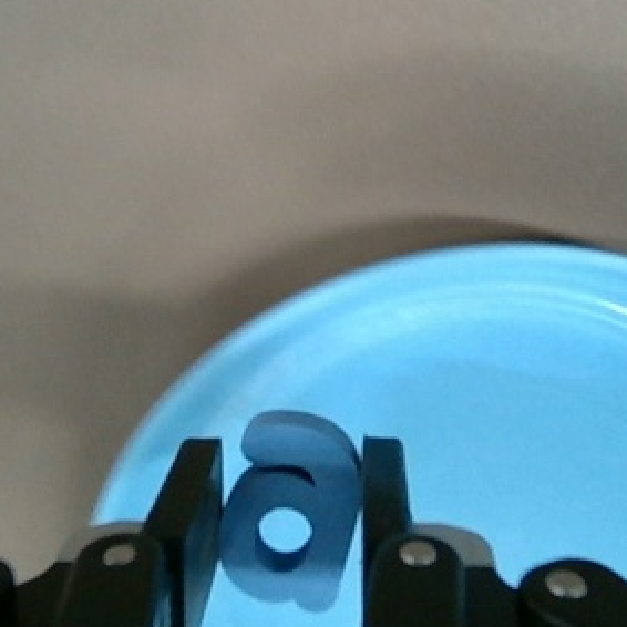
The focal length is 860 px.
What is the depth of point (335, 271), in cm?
20.8
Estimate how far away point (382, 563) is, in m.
0.12
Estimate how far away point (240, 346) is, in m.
0.18
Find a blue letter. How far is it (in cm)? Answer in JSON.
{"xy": [286, 504], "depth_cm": 15.2}
